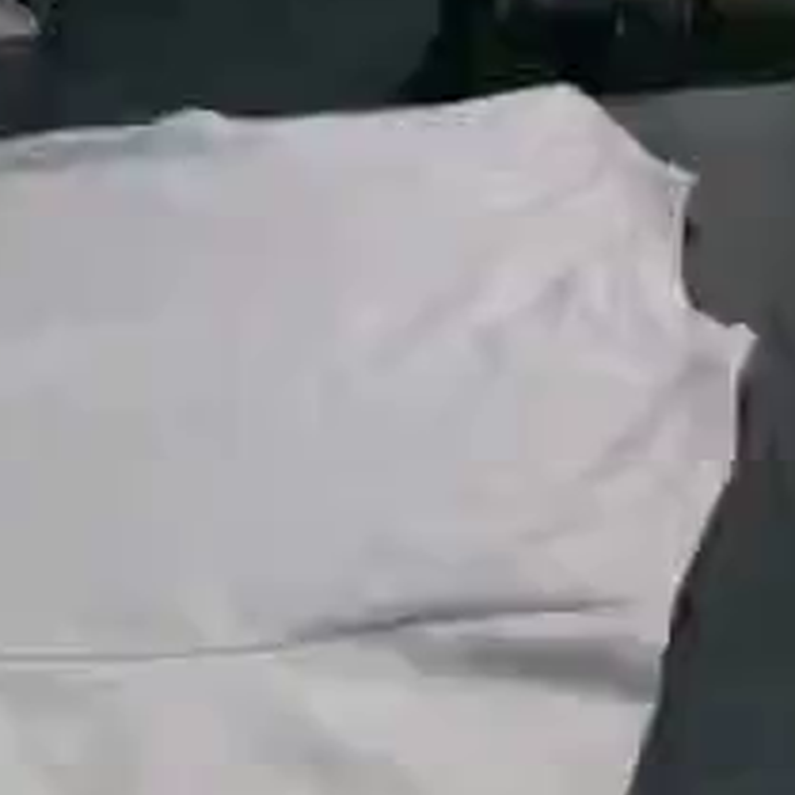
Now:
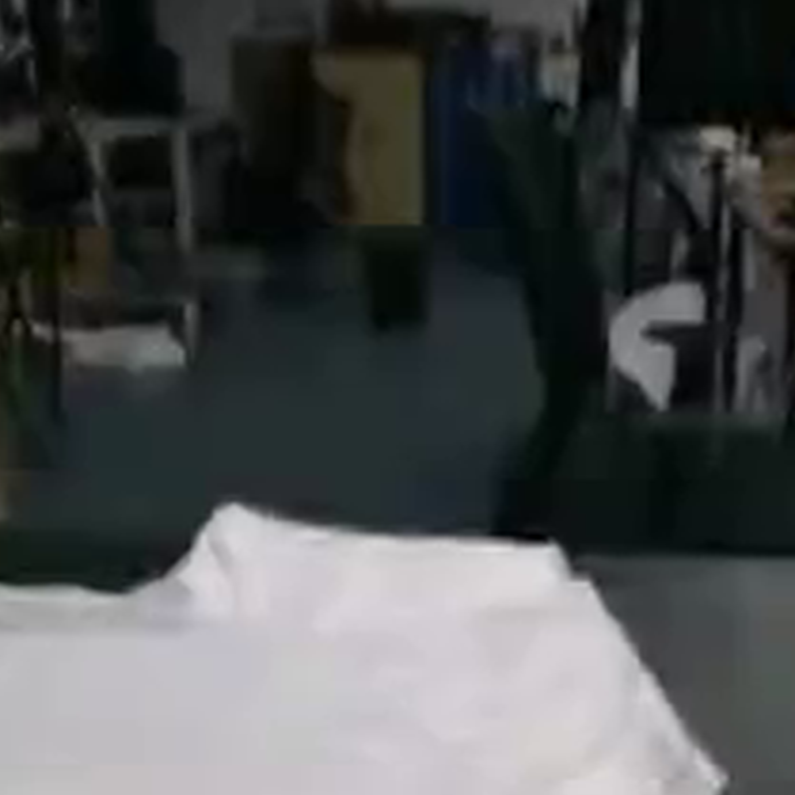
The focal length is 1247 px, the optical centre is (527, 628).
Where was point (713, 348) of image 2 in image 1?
out of view
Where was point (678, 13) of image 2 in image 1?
out of view
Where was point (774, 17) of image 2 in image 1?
out of view
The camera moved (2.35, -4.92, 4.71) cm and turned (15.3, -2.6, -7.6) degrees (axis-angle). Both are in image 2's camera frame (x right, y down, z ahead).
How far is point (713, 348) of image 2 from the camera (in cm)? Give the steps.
Match in image 1: out of view, so can't triangulate
Estimated depth ~ 200.4 cm
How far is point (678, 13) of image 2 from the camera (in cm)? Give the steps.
Match in image 1: out of view, so can't triangulate
Estimated depth ~ 219.8 cm
